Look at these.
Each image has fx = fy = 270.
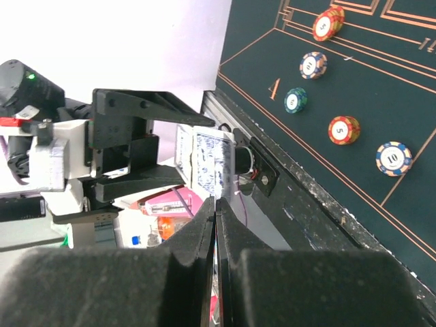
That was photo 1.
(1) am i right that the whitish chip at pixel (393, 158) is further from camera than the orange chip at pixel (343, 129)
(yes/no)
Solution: No
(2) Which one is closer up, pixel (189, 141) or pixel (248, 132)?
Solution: Pixel (189, 141)
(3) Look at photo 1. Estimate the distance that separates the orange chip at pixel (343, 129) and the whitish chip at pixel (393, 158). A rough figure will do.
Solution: 0.08 metres
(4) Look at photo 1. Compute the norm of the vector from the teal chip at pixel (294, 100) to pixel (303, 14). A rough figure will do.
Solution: 0.14 metres
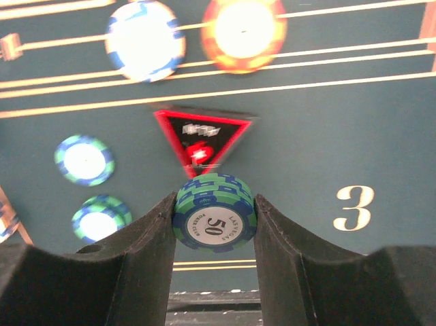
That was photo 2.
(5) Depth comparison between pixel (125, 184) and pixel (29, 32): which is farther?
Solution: Pixel (125, 184)
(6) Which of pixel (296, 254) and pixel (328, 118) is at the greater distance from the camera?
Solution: Pixel (328, 118)
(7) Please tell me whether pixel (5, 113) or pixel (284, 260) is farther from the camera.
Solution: Pixel (5, 113)
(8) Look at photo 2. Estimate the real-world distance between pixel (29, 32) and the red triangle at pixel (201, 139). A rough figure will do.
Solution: 0.12 metres
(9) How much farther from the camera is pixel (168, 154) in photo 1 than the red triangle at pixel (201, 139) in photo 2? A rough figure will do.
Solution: 0.73 metres
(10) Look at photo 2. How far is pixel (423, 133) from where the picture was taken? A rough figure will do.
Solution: 0.18 metres
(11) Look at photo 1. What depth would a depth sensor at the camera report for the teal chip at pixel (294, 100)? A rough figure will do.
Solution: 0.46 metres
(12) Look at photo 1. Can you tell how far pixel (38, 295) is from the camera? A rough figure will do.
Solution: 0.03 metres
